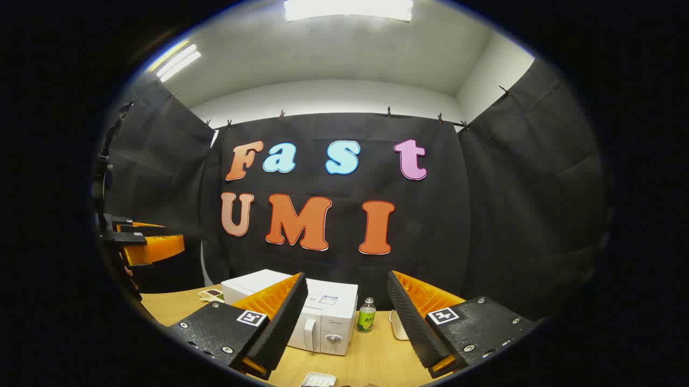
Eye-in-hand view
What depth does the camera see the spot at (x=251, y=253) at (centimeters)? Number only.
80.4

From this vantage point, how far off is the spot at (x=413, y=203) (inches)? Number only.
31.3

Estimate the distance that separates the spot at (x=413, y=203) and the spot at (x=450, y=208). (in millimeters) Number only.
211

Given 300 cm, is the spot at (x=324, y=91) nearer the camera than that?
yes

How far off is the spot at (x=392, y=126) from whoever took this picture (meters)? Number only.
0.953

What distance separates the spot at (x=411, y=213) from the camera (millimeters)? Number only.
784

